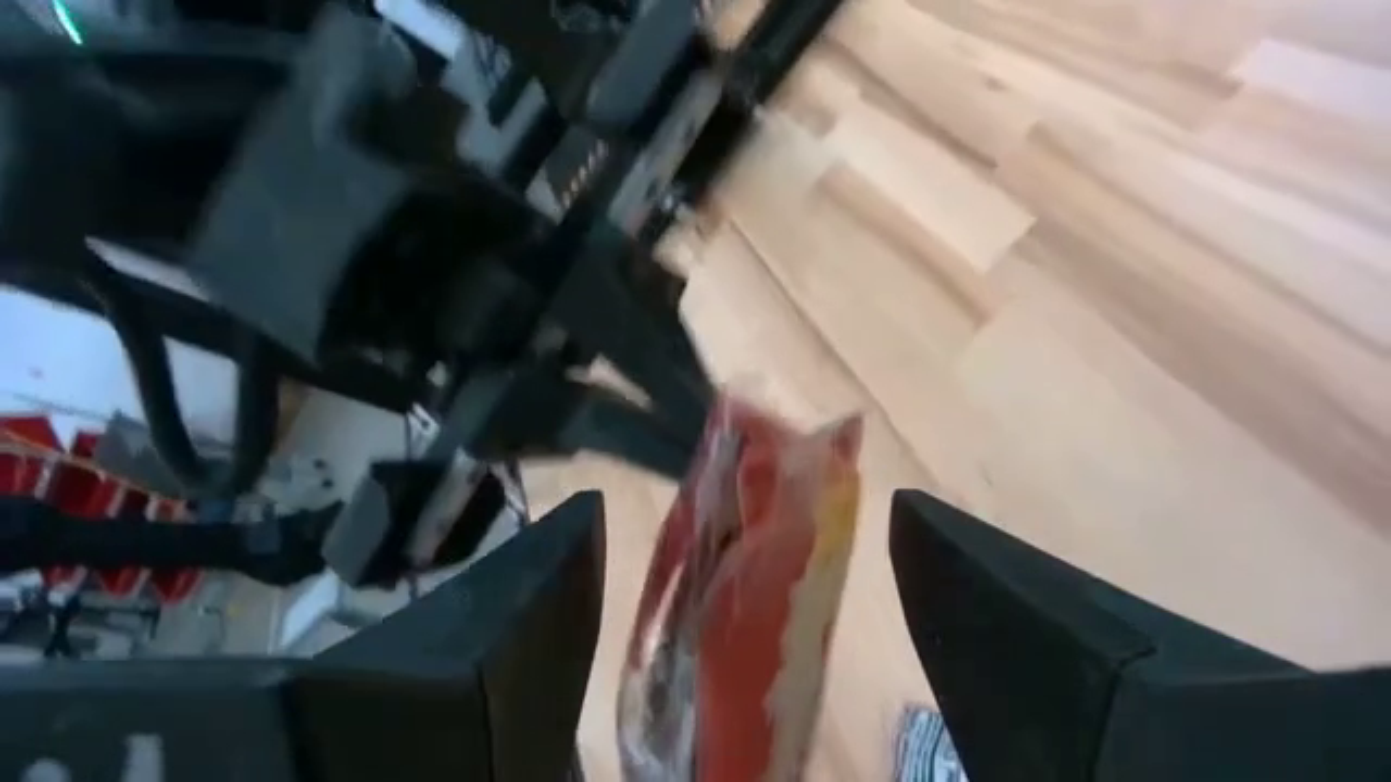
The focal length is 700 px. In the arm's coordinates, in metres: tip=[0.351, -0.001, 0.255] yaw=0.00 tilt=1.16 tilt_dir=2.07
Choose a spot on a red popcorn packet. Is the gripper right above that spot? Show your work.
Red popcorn packet: at (750, 557)
Where the gripper would land: (780, 523)
Gap right in the image: about -0.005 m
Gap up in the image: about -0.005 m
Image right, in the arm's axes = (cos(yaw), sin(yaw)) = (cos(0.00), sin(0.00)) = (1.000, 0.000)
Image up, in the arm's axes = (-sin(yaw), cos(yaw)) = (0.000, 1.000)
Move = gap right * image right + gap up * image up = -0.005 * (1.000, 0.000) + (-0.005) * (0.000, 1.000) = (-0.005, -0.005) m
Goal = tip + move = (0.351, -0.001) + (-0.005, -0.005) = (0.346, -0.006) m
Distance to move = sqrt((-0.005)^2 + (-0.005)^2) = 0.007 m
Lined up (within 0.02 m)? 0.007 < 0.02, so yes
